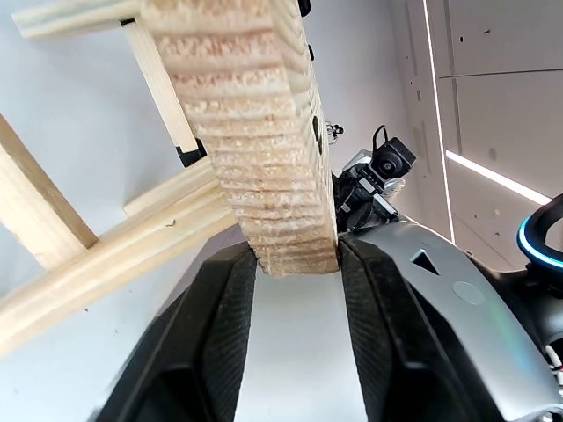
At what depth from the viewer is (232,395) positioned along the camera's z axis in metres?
0.064

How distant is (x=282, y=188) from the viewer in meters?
0.078

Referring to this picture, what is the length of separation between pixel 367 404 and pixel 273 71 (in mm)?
84

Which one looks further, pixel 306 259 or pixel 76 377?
pixel 76 377

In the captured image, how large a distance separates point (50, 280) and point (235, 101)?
139 millimetres

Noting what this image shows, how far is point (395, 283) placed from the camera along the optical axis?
0.066 metres

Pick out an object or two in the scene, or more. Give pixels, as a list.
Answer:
- crossbar (163, 83)

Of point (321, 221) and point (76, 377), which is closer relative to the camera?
point (321, 221)

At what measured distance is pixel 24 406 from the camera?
174 mm

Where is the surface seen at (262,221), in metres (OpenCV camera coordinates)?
(-0.008, -0.002, 0.083)

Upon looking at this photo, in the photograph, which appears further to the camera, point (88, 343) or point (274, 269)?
point (88, 343)

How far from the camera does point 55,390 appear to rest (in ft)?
0.640

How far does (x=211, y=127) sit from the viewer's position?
6.8 cm

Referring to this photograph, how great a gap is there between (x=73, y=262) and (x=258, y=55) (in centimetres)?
13.8

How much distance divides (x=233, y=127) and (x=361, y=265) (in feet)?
0.164

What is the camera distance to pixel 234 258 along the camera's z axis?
0.079m

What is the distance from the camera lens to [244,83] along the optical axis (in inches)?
2.55

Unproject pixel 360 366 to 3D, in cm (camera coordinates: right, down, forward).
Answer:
(1.9, 3.7, 7.3)
